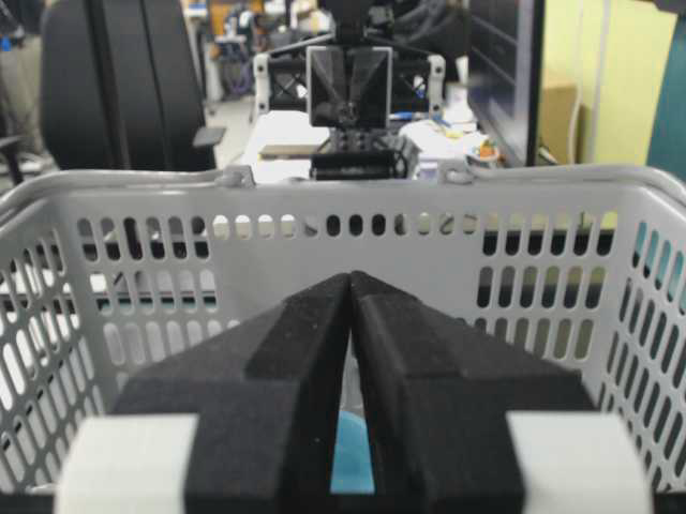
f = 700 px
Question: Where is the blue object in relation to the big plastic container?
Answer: The blue object is inside the container.

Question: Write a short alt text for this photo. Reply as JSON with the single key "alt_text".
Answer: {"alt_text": "Dark gripper fingers with white blocks reach into a light grey plastic basket holding a blue object, with a cluttered workspace behind."}

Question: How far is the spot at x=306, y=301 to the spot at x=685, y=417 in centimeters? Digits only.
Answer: 25.5

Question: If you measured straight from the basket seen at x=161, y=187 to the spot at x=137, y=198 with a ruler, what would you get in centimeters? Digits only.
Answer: 1.5

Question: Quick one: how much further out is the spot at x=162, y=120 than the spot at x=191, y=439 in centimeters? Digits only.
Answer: 158.0

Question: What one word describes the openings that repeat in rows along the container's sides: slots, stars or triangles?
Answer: Slots

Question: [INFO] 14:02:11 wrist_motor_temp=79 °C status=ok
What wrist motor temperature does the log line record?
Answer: 79 °C

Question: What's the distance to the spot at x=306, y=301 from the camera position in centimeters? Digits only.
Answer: 12.7

